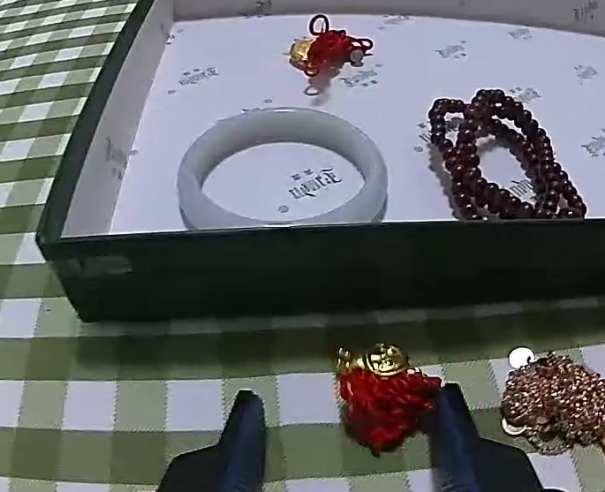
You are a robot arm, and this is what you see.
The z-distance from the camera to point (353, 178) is 19 cm.
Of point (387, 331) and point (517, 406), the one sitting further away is point (387, 331).
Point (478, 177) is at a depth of 17 cm.
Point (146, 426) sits 13 cm from the camera.
